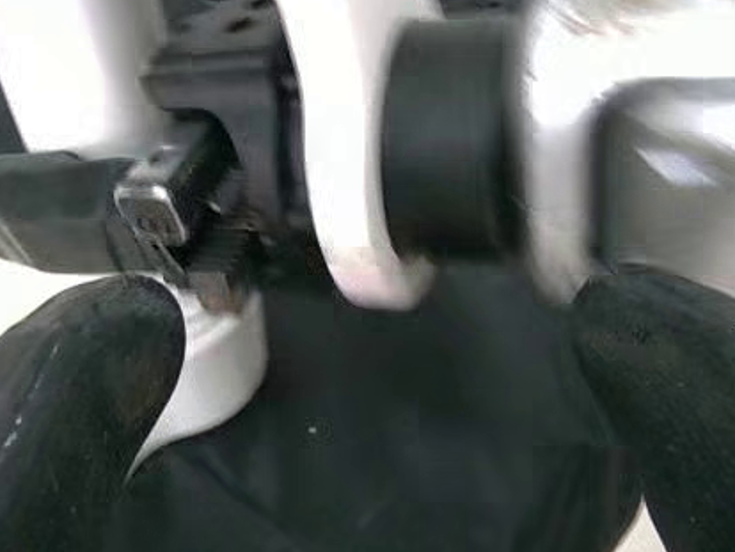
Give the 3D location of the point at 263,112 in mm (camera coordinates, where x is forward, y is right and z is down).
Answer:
(117, -17, -27)

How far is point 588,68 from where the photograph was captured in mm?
102

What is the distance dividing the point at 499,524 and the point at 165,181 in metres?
0.149

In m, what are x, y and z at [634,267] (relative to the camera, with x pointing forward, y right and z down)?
(0.095, 0.034, -0.001)

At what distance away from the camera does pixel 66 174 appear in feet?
0.462

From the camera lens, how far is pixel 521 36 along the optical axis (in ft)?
0.353

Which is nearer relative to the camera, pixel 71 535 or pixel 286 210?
pixel 71 535

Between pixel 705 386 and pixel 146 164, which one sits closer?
pixel 705 386

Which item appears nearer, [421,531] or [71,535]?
[71,535]

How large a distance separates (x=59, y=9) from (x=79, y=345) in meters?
0.090

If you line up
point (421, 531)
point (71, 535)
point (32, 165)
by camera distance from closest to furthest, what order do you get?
point (71, 535) → point (32, 165) → point (421, 531)

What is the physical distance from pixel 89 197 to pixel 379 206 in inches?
2.33

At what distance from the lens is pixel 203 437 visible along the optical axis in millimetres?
238

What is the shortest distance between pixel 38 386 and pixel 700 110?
8.6 cm

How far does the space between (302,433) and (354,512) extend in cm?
3.1

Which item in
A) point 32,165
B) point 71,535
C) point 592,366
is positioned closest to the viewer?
point 71,535

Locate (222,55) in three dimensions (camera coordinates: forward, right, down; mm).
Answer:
(119, -24, -37)

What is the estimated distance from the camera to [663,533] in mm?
85

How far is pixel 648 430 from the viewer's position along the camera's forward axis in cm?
8.5

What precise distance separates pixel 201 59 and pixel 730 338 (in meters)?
0.091

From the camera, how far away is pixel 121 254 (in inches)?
5.45

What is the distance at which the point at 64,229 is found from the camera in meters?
0.142

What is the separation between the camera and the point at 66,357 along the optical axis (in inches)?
2.69
